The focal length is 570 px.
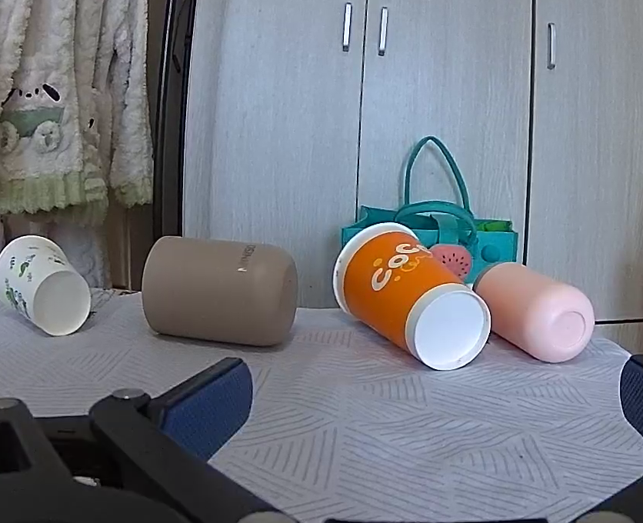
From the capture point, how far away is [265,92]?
111.5 cm

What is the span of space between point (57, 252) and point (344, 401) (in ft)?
0.946

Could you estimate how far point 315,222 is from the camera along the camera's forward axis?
1.150 m

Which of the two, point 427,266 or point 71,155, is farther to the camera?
point 71,155

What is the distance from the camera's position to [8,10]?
71.3 cm

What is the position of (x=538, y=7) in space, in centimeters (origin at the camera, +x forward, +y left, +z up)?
(107.7, -45.0, 54.8)

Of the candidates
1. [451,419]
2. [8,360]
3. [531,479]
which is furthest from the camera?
[8,360]

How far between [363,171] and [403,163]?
3.23 inches

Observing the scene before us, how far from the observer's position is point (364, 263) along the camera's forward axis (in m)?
0.461

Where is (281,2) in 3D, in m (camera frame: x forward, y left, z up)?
(1.086, 0.097, 0.522)

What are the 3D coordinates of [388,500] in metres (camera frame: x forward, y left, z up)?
(0.223, -0.024, -0.099)

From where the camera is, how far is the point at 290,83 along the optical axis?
1.112m

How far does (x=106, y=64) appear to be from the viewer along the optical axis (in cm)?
100.9

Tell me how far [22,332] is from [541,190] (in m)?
1.025

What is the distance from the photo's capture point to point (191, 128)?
1128 millimetres

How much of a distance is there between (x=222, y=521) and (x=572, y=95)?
123.7 centimetres

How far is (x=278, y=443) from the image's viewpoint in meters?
0.273

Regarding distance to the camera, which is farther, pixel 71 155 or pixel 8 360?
pixel 71 155

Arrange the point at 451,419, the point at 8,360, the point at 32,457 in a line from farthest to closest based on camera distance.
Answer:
the point at 8,360
the point at 451,419
the point at 32,457

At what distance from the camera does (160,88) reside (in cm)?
119.5

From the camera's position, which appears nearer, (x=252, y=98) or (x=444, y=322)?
(x=444, y=322)

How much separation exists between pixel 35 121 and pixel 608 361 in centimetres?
84.5

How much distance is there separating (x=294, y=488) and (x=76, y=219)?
838 mm
